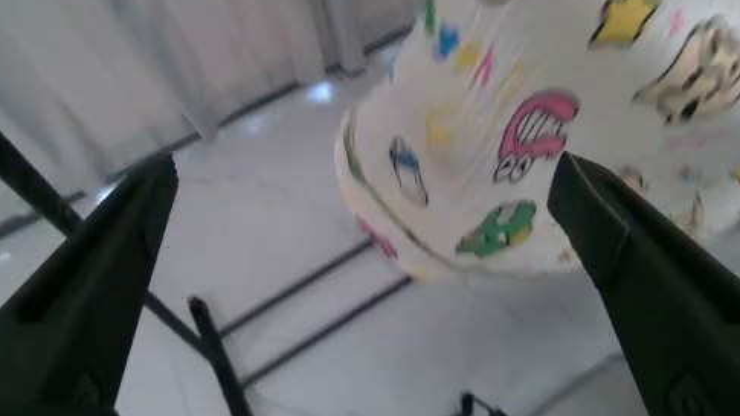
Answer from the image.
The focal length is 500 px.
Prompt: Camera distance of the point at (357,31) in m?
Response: 1.66 m

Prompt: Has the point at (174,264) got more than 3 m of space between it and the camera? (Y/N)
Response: N

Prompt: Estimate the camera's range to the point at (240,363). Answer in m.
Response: 1.11 m

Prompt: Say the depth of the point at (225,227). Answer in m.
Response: 1.36 m

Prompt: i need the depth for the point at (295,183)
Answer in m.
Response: 1.42 m

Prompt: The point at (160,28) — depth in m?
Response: 1.35 m

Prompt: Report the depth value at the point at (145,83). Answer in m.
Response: 1.43 m

